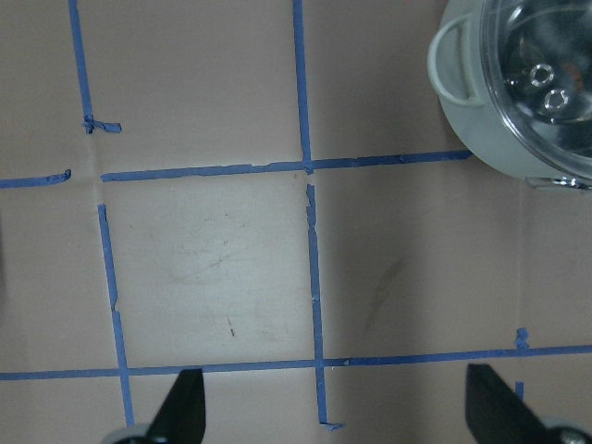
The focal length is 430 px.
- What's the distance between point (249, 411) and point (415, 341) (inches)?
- around 8.7 in
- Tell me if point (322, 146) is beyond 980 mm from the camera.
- no
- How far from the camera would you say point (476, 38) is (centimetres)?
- around 33.4 cm
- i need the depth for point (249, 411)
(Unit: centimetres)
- around 52.6 cm
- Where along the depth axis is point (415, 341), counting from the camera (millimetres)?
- around 506 mm
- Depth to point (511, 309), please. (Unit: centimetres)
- around 49.7 cm
